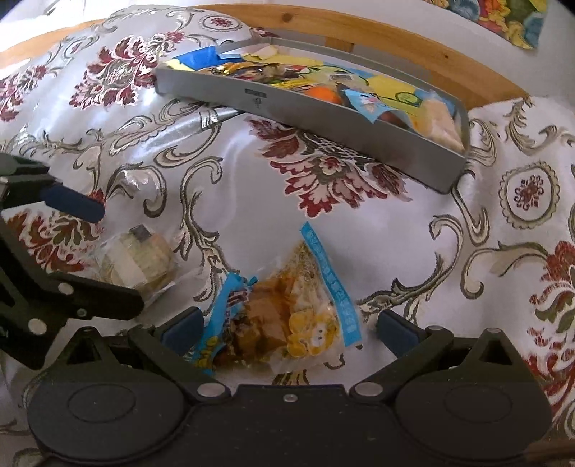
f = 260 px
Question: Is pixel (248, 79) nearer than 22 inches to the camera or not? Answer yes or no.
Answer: Yes.

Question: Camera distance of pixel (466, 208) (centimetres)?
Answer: 16.3

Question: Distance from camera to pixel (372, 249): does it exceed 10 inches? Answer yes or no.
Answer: No.

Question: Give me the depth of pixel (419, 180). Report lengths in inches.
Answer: 7.4

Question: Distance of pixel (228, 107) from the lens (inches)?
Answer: 9.5

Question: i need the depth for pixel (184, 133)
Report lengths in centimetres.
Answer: 21.3

